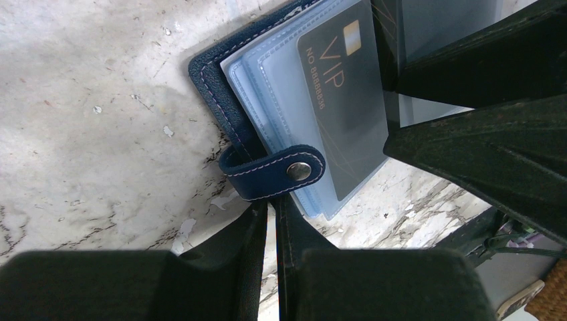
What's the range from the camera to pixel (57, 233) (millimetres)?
Around 111 millimetres

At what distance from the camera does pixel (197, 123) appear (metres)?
Around 0.114 metres

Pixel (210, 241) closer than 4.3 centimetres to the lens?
No

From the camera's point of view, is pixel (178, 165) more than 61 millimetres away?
Yes

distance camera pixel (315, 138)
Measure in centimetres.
Around 13.1 centimetres

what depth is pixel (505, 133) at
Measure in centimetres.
Around 8.8 centimetres

